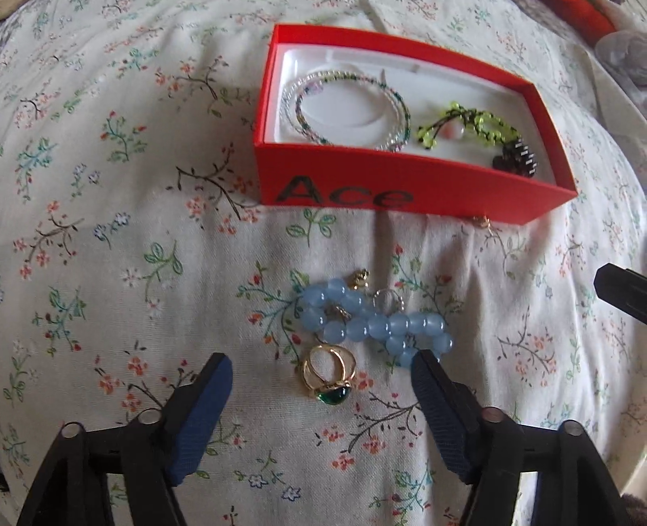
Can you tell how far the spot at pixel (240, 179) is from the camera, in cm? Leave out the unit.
15.6
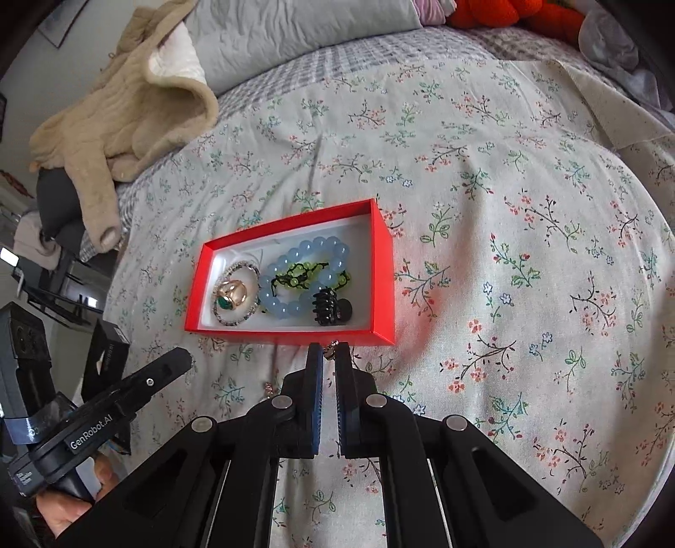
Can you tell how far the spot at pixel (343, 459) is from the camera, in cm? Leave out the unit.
16.3
